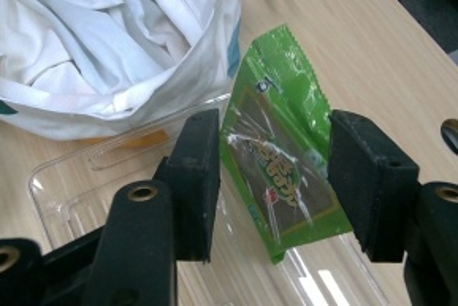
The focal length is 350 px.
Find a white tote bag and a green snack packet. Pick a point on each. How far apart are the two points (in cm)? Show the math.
White tote bag: at (73, 19), depth ~ 30.4 cm
Green snack packet: at (274, 133), depth ~ 18.8 cm
Difference across the image ~ 19.3 cm
Depth difference = 30.4 - 18.8 = 11.6 cm
Straight-line distance = sqrt(difference across the image**2 + depth difference**2) = sqrt(19.3**2 + 11.6**2) = 22.5 cm
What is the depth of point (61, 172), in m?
0.271
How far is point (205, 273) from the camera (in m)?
0.261
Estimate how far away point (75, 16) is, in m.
0.306
